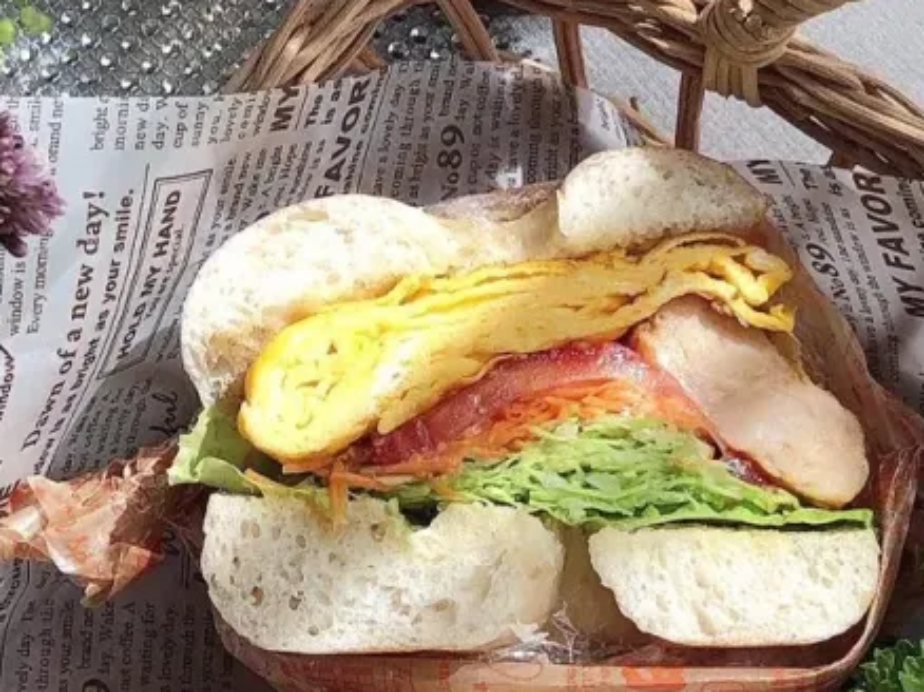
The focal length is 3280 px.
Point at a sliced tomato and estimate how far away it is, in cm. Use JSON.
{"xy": [530, 408], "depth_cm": 49.8}
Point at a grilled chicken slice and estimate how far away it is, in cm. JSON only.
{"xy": [758, 401], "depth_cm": 50.1}
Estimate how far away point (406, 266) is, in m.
0.51
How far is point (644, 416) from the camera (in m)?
0.50
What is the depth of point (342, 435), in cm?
49.7
